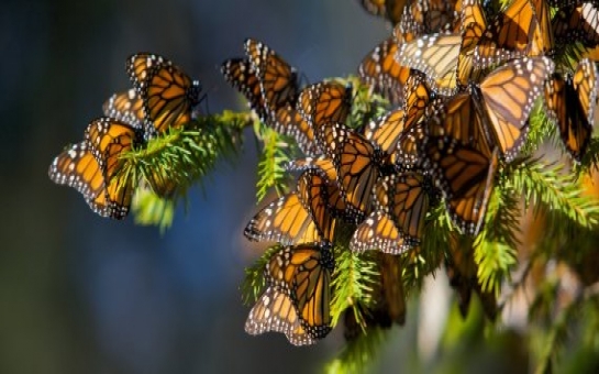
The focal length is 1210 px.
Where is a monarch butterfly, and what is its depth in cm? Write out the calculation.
Position in the image: (462, 161)
Opposite edges: (453, 97), (473, 234)
Apparent size = √((473 - 453)² + (234 - 97)²) = 138 px
True size ≈ 7.5 cm
Distance from the camera = focal length · true size / apparent size = 1210 · 7.5 / 138 = 65.8 cm
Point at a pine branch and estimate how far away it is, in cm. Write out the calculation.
Position in the image: (178, 163)
Opposite edges: (132, 205), (246, 113)
Apparent size = √((246 - 132)² + (205 - 113)²) = 146 px
True size ≈ 9.9 cm
Distance from the camera = focal length · true size / apparent size = 1210 · 9.9 / 146 = 82.0 cm
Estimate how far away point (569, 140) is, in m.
0.66
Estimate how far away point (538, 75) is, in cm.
65.4
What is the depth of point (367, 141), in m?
0.72
